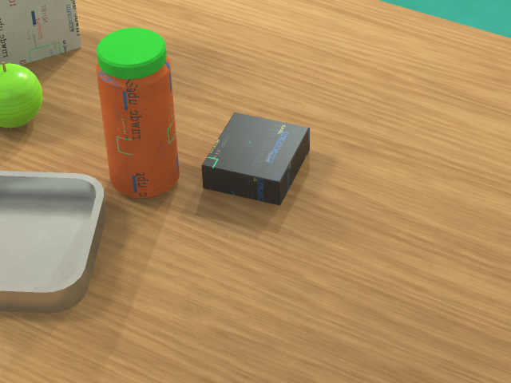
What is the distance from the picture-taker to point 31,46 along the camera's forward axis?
1340 mm

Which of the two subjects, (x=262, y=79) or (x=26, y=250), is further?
(x=262, y=79)

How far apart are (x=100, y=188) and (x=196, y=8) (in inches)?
12.85

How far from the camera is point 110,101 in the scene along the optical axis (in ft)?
3.672

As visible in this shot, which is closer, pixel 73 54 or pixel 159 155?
pixel 159 155

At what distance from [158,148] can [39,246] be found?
13.2 cm

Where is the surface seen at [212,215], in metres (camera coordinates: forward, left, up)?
(1.171, 0.037, -0.021)

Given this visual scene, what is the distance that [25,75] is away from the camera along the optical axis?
124.6 cm

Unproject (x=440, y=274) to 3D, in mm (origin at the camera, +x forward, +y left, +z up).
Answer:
(1107, -153, -69)

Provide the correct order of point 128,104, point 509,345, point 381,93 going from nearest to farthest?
1. point 509,345
2. point 128,104
3. point 381,93

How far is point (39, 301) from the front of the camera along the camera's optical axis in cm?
107.7

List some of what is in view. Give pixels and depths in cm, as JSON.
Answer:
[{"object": "box", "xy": [256, 158], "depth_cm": 118.4}]

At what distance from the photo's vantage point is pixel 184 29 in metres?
1.389

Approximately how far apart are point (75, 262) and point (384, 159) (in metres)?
0.299

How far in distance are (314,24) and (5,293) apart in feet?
1.585

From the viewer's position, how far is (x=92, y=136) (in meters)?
1.258

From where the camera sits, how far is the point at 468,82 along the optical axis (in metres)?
1.306

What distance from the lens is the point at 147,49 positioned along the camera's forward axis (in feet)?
3.635
